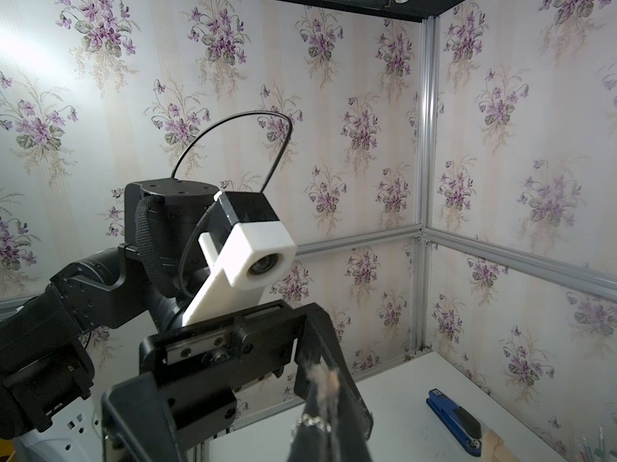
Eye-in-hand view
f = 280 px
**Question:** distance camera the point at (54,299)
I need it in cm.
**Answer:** 25.5 centimetres

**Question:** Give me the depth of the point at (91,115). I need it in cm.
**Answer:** 54.7 centimetres

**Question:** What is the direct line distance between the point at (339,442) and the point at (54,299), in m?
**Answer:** 0.298 metres

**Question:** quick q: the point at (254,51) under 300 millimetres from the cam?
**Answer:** no

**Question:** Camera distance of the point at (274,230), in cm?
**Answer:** 15.1 centimetres

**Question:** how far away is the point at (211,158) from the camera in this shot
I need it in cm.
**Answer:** 63.8 centimetres

